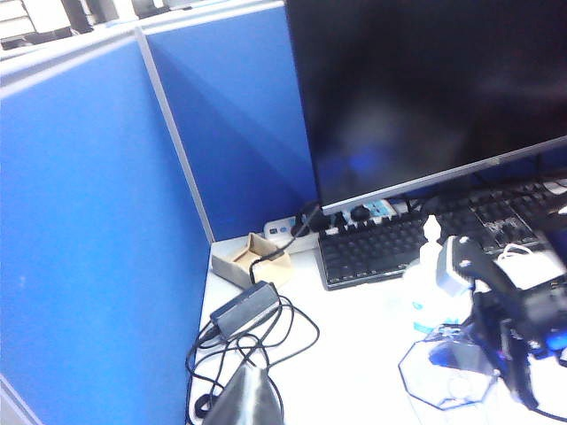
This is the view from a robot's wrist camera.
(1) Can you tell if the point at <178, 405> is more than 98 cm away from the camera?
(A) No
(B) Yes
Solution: (A)
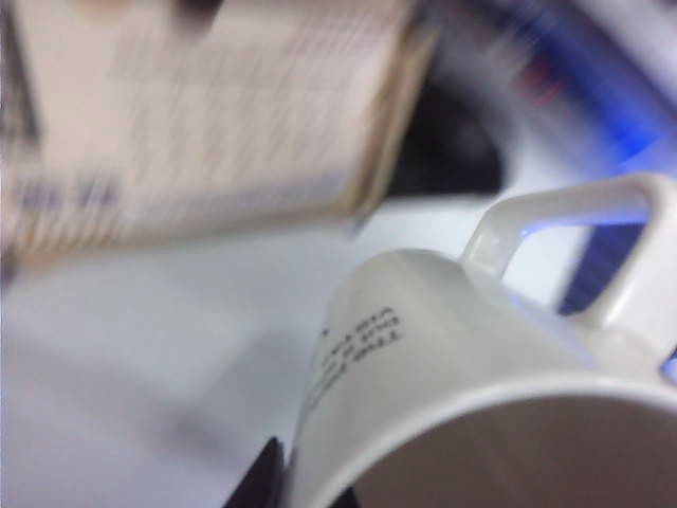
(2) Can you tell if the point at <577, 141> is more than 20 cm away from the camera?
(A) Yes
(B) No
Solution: (A)
